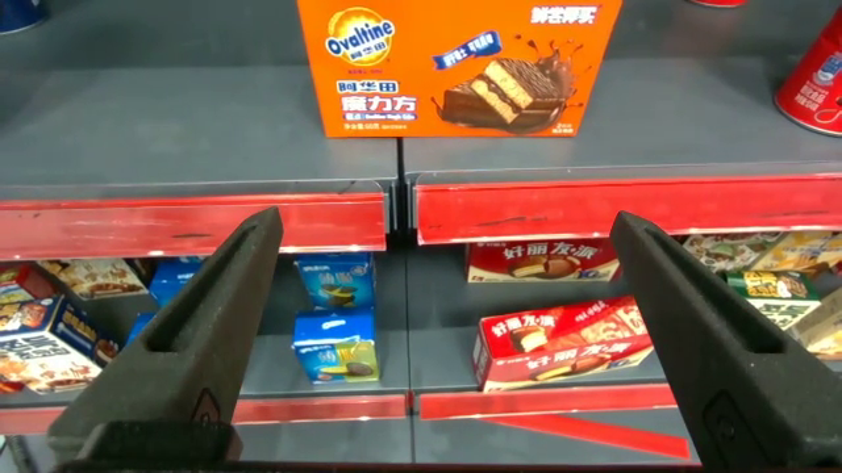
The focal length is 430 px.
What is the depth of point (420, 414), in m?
0.61
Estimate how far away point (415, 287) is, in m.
0.69
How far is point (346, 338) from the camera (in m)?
0.52
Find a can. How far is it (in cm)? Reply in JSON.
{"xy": [808, 97], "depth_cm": 30.2}
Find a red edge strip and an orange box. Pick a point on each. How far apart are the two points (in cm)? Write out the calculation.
Red edge strip: pixel (24, 421), depth ≈ 58.6 cm
Orange box: pixel (434, 67), depth ≈ 26.5 cm
Offset across the image ≈ 65.9 cm
Depth offset = 58.6 − 26.5 = 32.1 cm
Total distance = √(offset across the image² + depth offset²) = √(65.9² + 32.1²) = 73.3 cm
